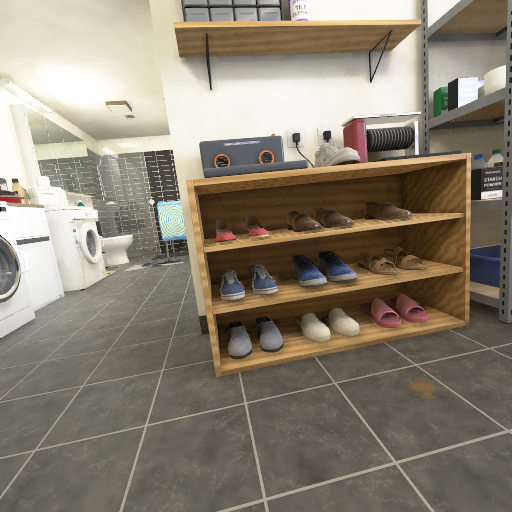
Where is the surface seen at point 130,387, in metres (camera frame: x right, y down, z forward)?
(-0.469, 0.491, 1.025)

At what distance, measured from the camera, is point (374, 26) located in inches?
45.67

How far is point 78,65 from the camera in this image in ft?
9.45

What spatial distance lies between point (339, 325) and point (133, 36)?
307.8cm

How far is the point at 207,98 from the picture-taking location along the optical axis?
1.26m

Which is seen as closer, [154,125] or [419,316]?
[419,316]

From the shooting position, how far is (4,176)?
8.946 feet

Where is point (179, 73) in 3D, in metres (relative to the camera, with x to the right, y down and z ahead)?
(-0.343, -0.818, 1.230)

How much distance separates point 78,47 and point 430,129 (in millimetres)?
3131

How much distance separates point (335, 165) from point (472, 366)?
0.84m

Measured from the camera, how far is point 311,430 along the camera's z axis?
0.73 m

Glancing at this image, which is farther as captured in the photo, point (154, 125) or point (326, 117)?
point (154, 125)

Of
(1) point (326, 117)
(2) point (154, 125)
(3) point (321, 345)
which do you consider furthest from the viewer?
(2) point (154, 125)

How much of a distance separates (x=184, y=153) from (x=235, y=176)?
1.583ft

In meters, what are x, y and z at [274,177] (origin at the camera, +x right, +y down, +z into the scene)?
(0.065, -0.274, 0.957)

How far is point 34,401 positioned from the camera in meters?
1.01

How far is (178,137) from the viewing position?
1.27m

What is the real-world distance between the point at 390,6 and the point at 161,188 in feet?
16.61

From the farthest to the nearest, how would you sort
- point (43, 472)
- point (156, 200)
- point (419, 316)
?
point (156, 200)
point (419, 316)
point (43, 472)

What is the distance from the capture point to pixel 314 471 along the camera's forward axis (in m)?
0.62

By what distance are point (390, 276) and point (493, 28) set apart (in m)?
1.42

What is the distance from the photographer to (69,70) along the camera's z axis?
294.9 cm
